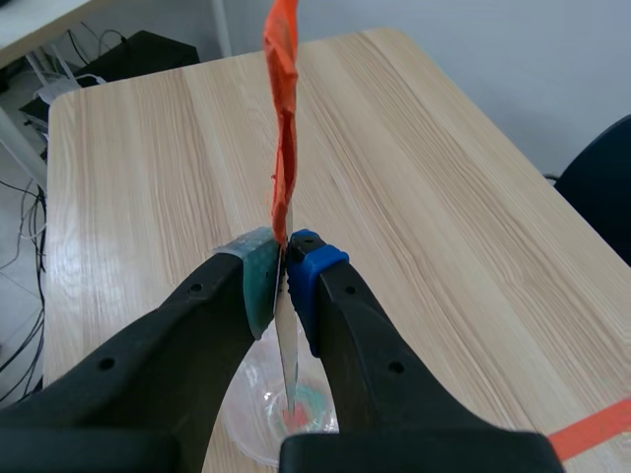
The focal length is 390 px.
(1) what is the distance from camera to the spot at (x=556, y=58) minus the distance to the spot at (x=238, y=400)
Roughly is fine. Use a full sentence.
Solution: The range offset of the spot at (x=556, y=58) beyond the spot at (x=238, y=400) is 0.45 metres.
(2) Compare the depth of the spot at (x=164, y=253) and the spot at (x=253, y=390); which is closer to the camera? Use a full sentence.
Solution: Of the two, the spot at (x=164, y=253) and the spot at (x=253, y=390), the one nearest the camera is the spot at (x=253, y=390).
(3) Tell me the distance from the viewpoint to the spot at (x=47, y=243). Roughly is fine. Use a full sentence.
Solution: From the look of it, the spot at (x=47, y=243) is 0.44 metres from the camera.
